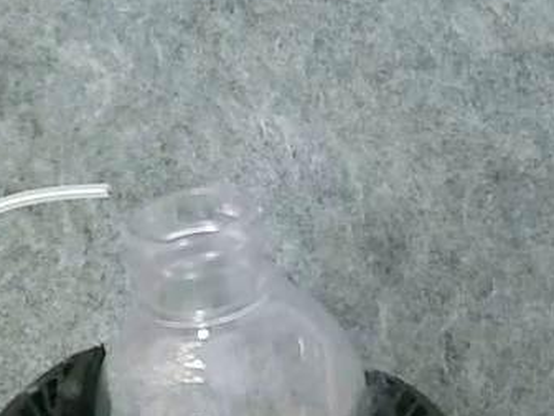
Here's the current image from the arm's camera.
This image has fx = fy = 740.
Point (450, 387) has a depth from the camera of 220 mm.
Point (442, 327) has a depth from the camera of 224 mm.
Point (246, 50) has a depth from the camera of 232 mm.
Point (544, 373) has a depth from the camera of 229 mm.
